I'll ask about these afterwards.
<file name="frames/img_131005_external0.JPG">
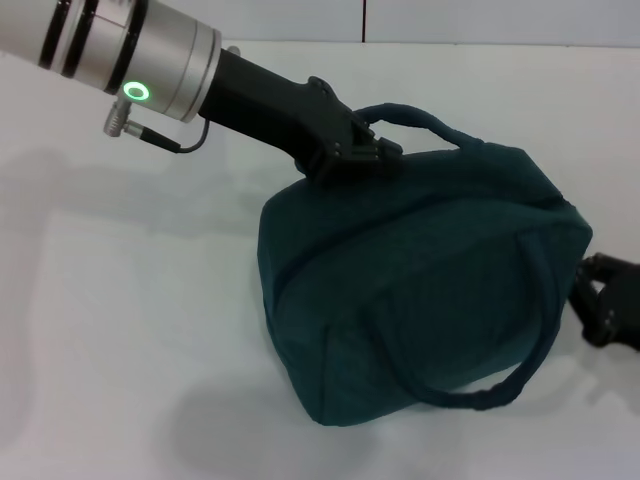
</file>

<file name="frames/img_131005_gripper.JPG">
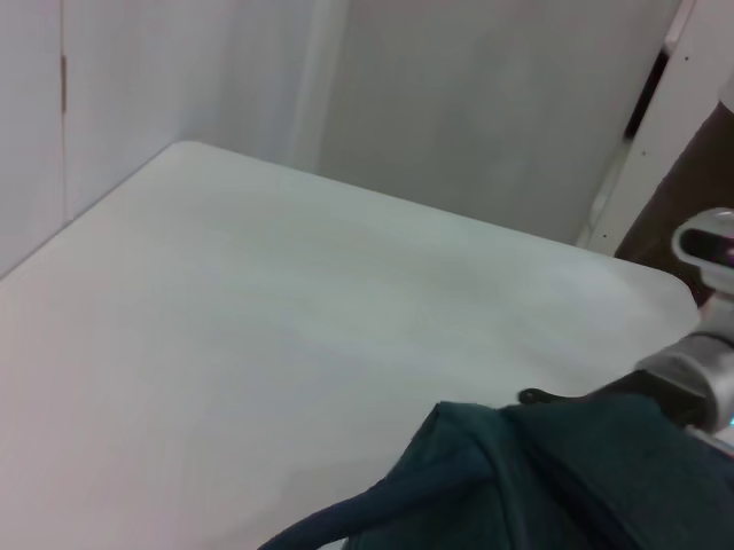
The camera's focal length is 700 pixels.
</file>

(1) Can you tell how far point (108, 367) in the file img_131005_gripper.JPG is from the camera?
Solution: Point (108, 367) in the file img_131005_gripper.JPG appears at a camera distance of 471mm.
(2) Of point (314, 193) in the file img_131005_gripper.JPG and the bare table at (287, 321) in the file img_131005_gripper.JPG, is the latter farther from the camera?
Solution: Nope.
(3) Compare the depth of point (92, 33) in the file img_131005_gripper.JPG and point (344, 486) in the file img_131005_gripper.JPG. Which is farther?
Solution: Of the two, point (92, 33) in the file img_131005_gripper.JPG and point (344, 486) in the file img_131005_gripper.JPG, the farther is point (92, 33) in the file img_131005_gripper.JPG.
